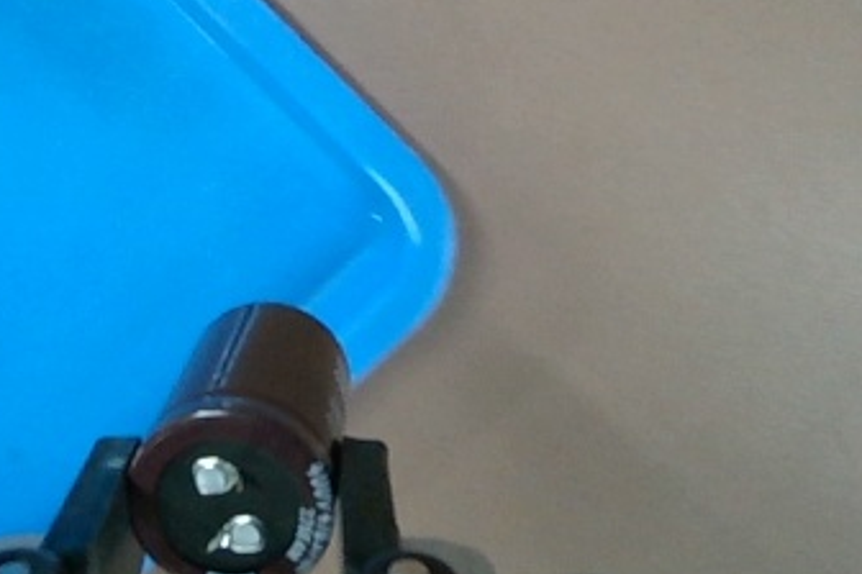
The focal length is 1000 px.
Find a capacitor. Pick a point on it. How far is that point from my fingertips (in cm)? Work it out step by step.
Where the fingertips would meet: at (235, 532), depth ~ 16.4 cm
Capacitor: at (234, 465), depth ~ 13.9 cm
Ahead = object depth - fingertip depth = 13.9 - 16.4 = -2.5 cm
Right of the fingertips ~ 0.1 cm
Down from the fingertips ~ -1.9 cm
Straight-line distance = sqrt(ahead**2 + right**2 + down**2) = sqrt((-2.5)**2 + 0.1**2 + (-1.9)**2) = 3.1 cm
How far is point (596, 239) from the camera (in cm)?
32.6
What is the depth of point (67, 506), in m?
0.139
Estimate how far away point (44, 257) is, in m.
0.352
